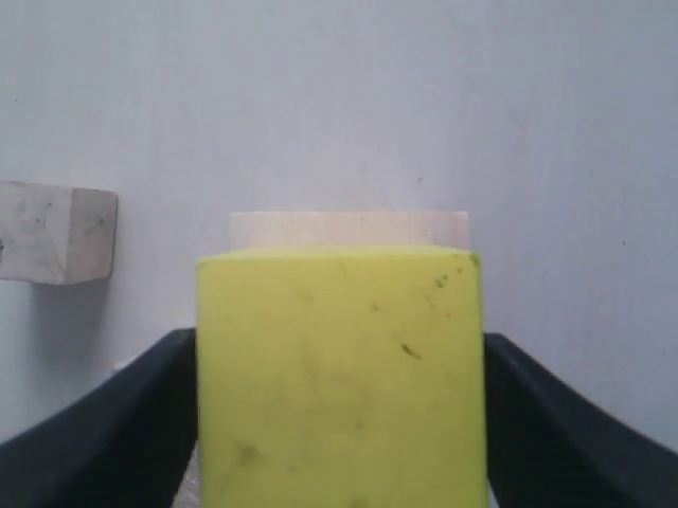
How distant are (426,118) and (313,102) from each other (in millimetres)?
54

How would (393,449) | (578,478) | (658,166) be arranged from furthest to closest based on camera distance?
1. (658,166)
2. (393,449)
3. (578,478)

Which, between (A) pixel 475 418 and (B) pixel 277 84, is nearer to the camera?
(A) pixel 475 418

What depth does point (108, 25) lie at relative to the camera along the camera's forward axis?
24.9 cm

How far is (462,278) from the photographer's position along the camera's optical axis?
10.8cm

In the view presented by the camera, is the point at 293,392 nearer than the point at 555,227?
Yes

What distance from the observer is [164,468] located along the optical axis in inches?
3.81

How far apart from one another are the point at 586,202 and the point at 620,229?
20 mm

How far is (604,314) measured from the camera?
9.64 inches

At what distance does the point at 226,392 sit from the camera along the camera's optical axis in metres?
0.105

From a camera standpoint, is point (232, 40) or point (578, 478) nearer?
point (578, 478)

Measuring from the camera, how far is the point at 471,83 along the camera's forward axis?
0.245 m

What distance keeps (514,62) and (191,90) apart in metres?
0.152

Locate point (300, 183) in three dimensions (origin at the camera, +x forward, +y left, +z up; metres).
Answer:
(0.247, 0.018, 0.022)

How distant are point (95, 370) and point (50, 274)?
63mm

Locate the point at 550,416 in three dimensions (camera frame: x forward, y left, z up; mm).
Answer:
(82, -33, -29)

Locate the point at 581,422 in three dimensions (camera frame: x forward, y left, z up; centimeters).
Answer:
(8.1, -3.7, -3.0)

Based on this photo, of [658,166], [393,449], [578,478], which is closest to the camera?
[578,478]

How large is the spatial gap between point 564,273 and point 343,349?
0.174 m

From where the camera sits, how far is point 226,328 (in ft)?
0.349

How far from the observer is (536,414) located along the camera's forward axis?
8.6 centimetres

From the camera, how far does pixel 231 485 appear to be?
0.103 m
